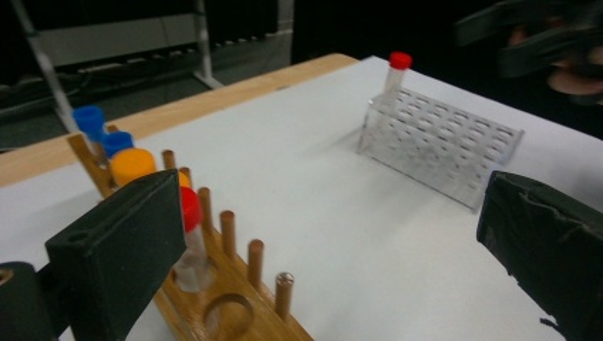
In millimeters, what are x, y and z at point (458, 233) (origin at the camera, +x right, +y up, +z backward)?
(158, -63, -306)

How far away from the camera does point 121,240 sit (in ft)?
0.206

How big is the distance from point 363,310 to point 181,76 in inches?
77.27

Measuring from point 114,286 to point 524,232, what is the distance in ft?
0.298

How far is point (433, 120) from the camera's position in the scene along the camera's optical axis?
0.342m

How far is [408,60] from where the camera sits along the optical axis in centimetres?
31.9

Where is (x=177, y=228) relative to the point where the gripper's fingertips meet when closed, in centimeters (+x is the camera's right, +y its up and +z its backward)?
(-4.5, -0.9, 2.7)

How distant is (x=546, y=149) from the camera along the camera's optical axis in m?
0.444

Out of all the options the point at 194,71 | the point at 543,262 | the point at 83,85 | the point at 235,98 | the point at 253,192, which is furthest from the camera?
the point at 194,71

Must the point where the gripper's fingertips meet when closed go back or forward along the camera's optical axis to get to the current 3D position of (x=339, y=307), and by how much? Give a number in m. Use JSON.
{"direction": "forward", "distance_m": 0.124}

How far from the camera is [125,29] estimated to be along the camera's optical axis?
4.762 feet

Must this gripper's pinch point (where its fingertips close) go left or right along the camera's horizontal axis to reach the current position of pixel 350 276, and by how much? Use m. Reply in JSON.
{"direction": "right", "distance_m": 0.031}

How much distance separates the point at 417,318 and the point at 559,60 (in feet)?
0.723

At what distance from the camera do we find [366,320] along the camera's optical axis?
0.230 m

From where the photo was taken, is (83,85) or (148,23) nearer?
(148,23)

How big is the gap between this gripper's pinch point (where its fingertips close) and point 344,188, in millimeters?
234

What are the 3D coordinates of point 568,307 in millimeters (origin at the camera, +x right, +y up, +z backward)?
(55, -28, -63)

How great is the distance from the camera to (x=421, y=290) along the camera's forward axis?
253mm

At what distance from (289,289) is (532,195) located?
0.131 meters

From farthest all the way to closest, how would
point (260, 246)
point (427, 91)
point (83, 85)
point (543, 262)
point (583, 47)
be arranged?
point (83, 85) > point (427, 91) > point (583, 47) > point (260, 246) > point (543, 262)

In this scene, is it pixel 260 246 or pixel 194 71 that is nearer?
pixel 260 246

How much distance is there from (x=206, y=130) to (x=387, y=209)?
9.81 inches

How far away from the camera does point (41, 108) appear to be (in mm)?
1510

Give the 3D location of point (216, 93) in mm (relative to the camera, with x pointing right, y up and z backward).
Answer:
(-144, 134, -531)

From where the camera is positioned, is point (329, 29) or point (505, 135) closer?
point (505, 135)

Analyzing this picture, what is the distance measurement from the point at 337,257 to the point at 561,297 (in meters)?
0.214

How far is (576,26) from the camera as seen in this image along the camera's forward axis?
0.223 meters
